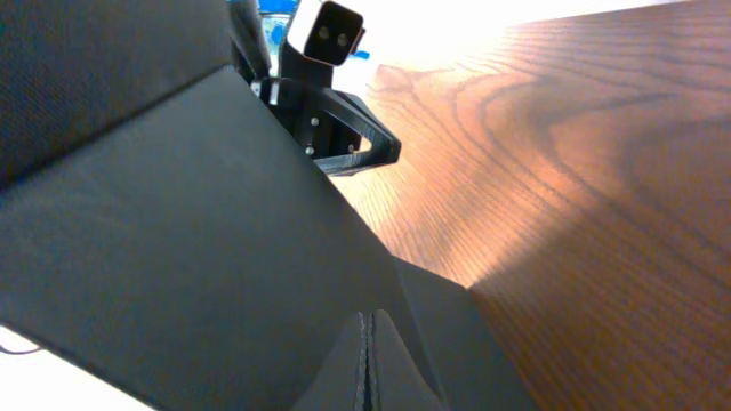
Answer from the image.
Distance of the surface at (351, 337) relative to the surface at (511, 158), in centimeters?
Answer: about 30.7 centimeters
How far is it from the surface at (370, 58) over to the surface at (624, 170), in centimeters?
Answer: about 103.0 centimeters
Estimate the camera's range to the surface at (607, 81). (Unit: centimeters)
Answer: about 27.7 centimeters
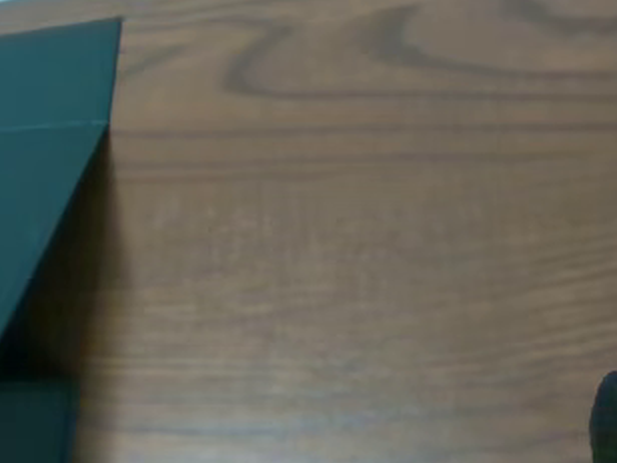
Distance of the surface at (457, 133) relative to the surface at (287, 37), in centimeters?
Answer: about 12.1 centimeters
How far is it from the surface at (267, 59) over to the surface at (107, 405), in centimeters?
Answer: about 23.1 centimeters
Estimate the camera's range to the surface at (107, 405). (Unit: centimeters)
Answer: about 38.9 centimeters
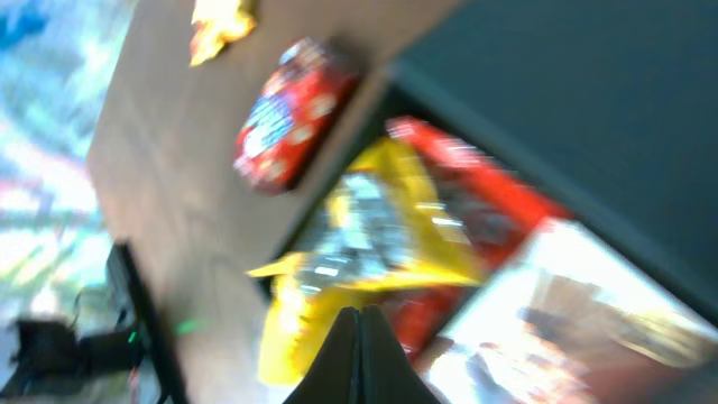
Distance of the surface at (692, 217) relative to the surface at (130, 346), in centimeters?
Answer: about 59.9 centimeters
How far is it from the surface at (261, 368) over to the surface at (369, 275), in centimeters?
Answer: about 24.1 centimeters
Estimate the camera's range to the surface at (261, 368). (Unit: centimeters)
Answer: about 38.1 centimeters
